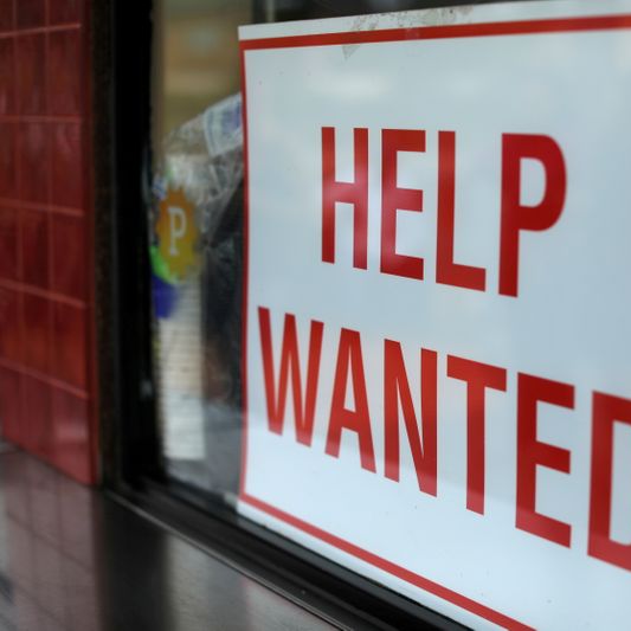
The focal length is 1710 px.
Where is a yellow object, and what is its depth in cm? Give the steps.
Pixel: (178, 233)
Edges: (174, 190), (180, 279)
Size in the image = √((180 − 174)² + (279 − 190)²) = 89 px
Actual size ≈ 8.5 cm
Distance from the camera = focal length × actual size ÷ size in the image = 1710 × 8.5 ÷ 89 = 163.3 cm
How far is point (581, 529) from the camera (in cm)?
119.8
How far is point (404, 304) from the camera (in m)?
1.33
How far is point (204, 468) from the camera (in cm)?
160.9
